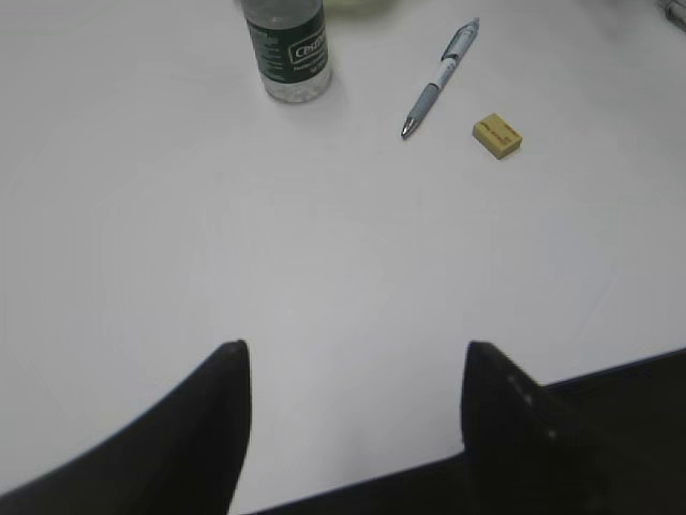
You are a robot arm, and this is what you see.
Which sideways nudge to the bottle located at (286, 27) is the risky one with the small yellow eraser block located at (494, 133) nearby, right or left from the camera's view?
right
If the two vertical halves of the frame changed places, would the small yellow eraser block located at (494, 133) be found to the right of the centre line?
no
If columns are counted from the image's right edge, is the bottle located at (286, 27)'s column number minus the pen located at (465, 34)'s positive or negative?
positive
